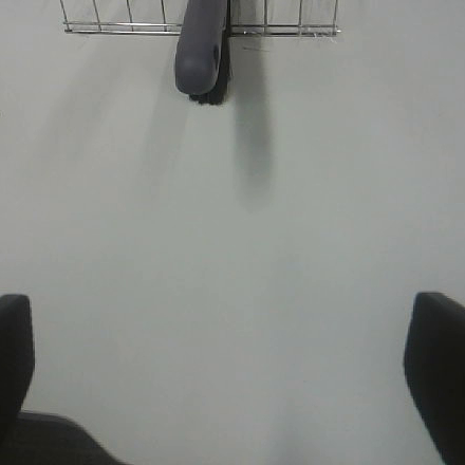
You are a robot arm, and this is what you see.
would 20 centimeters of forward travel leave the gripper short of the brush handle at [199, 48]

Yes

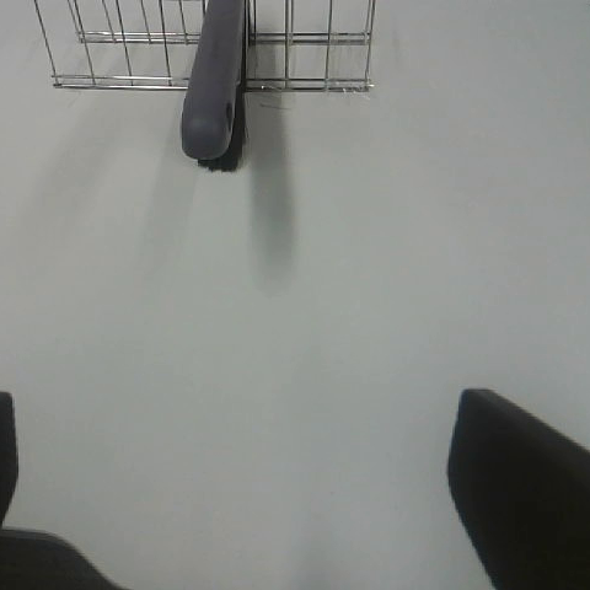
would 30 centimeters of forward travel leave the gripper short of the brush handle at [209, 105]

No

